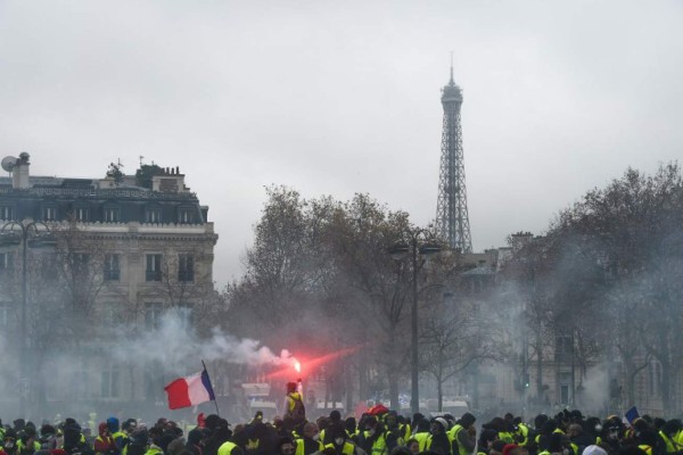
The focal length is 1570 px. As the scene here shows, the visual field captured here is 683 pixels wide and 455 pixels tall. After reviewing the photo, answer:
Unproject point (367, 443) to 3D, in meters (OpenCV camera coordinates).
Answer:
(0.41, 3.44, 24.98)

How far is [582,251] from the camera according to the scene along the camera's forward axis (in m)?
66.1

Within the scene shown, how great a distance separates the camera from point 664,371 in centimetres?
5975

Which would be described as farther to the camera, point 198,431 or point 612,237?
point 612,237

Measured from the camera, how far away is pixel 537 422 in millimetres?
26312

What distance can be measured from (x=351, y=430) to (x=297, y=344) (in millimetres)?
52346

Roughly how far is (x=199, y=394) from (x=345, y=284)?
130ft

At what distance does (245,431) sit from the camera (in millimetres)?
20062

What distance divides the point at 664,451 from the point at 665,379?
3617cm

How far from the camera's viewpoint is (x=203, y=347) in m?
76.0

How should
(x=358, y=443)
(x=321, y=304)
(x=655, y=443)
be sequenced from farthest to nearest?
(x=321, y=304) > (x=358, y=443) > (x=655, y=443)

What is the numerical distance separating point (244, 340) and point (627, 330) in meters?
19.6

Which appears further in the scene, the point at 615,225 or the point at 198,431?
the point at 615,225

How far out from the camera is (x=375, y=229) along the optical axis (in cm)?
6819

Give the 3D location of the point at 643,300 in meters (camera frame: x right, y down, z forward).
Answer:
(11.82, 2.87, 61.28)

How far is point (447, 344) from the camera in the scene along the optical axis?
2790 inches

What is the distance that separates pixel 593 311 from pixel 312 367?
18122mm

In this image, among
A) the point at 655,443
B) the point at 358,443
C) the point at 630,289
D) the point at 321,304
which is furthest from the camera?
the point at 321,304

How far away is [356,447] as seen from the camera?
71.8ft

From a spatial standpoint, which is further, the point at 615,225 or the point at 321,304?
the point at 321,304

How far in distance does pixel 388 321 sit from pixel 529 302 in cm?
1488

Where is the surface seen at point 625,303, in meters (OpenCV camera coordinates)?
(11.08, 2.95, 61.12)

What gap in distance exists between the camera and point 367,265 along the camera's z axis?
6756cm
